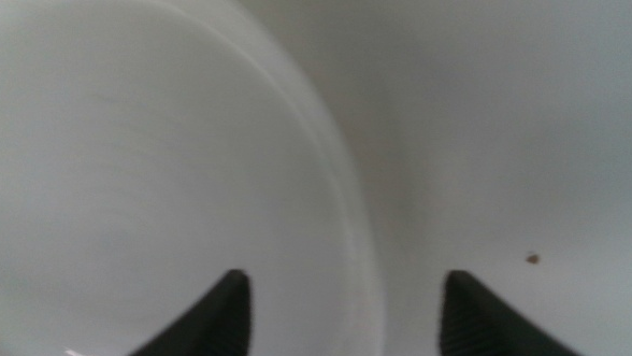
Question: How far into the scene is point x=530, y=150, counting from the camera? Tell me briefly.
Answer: Around 15 centimetres.

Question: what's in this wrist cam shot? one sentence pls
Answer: A blurry close-up of a round, pale dish with a raised rim on a light surface, with two dark gripper fingertips at the bottom edge and a small brown speck on the right.

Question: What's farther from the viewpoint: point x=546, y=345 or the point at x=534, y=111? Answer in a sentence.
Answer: It would be the point at x=534, y=111.

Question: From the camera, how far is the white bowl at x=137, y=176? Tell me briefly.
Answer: Around 18 centimetres.

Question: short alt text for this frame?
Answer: Blurry close-up of pale round dish

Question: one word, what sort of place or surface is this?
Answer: Tabletop

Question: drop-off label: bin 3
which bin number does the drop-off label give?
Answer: Bin 3

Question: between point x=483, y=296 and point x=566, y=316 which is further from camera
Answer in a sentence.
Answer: Point x=566, y=316 is deeper.

